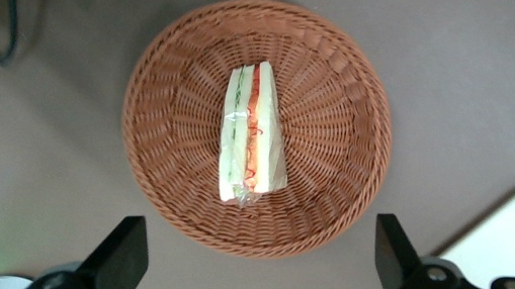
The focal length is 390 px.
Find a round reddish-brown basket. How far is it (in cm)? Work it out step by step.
Location: (334, 109)
Edge pixels: (123, 128), (390, 128)
Apparent span = 390 − 123 = 267 px
True span ≈ 28.9 cm
Distance = focal length × true span ÷ apparent span = 390 × 28.9 ÷ 267 = 42.2 cm
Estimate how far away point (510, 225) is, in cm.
48.5
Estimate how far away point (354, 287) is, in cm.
51.5
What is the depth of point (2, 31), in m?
0.467
